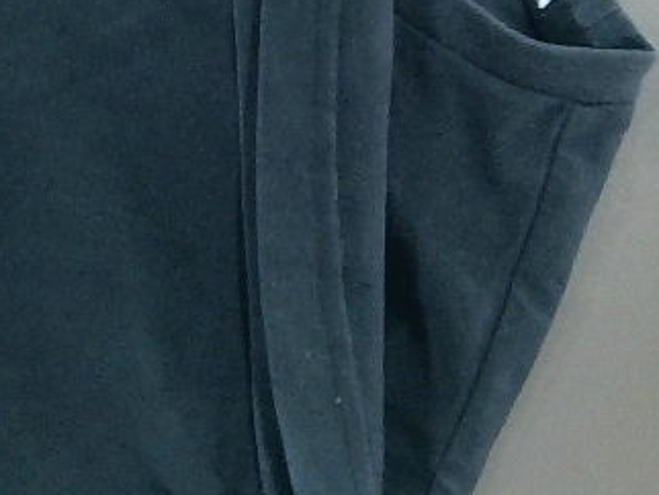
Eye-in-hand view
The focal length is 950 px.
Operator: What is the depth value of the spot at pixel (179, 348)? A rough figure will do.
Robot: Approx. 25 centimetres.
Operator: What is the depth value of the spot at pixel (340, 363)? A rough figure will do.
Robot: Approx. 25 centimetres.
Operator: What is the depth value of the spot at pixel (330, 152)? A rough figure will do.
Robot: Approx. 25 centimetres.
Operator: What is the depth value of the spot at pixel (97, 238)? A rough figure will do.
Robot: Approx. 25 centimetres.
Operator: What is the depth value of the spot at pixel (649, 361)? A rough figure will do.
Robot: Approx. 27 centimetres.
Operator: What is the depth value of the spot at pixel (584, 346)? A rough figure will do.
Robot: Approx. 27 centimetres.
